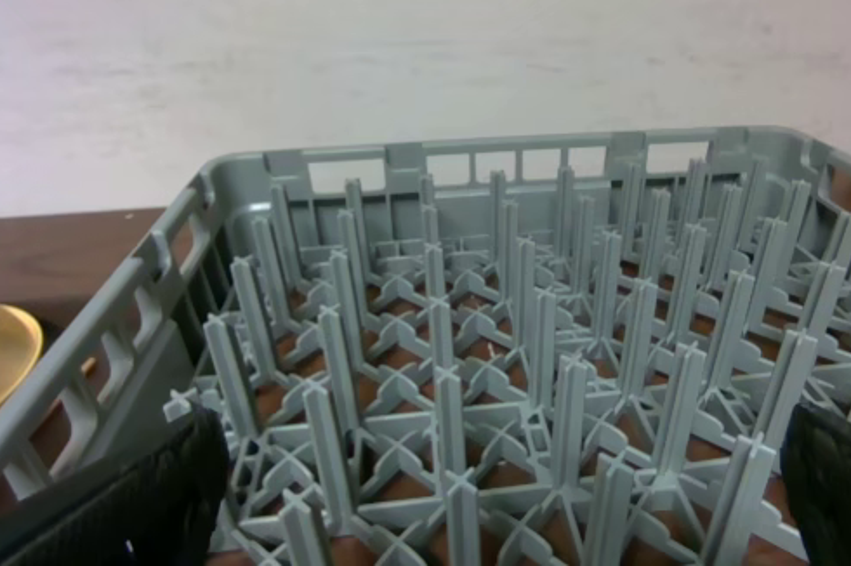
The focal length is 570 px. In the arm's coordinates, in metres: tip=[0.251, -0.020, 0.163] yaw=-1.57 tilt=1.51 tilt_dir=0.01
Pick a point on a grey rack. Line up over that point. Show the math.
Grey rack: at (464, 158)
Where the gripper would land: below the image
Error right in the image ≈ -0.034 m
Error up in the image ≈ 0.415 m
Image right, in the arm's axes = (cos(yaw), sin(yaw)) = (cos(-1.57), sin(-1.57)) = (0.001, -1.000)
Image up, in the arm's axes = (-sin(yaw), cos(yaw)) = (1.000, 0.001)
Move = error right · image right + error up · image up = -0.034 · (0.001, -1.000) + 0.415 · (1.000, 0.001) = (0.415, 0.034) m
Target = tip + move = (0.251, -0.020) + (0.415, 0.034) = (0.666, 0.014) m
Length of the move = √(0.415² + 0.034²) = 0.416 m
Lined up already (within 0.02 m)? 0.416 ≥ 0.02, so no
